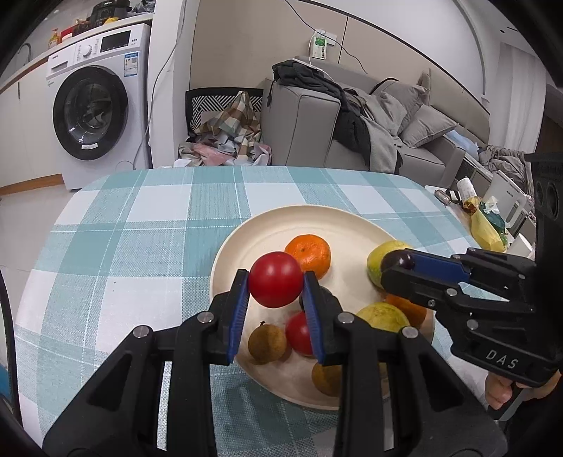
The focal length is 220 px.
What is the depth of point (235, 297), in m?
0.094
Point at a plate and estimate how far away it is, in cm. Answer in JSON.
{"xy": [352, 237], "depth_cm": 22.9}
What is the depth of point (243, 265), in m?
0.183
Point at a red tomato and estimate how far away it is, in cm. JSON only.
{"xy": [276, 275], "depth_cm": 10.5}
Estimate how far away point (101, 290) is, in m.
0.139
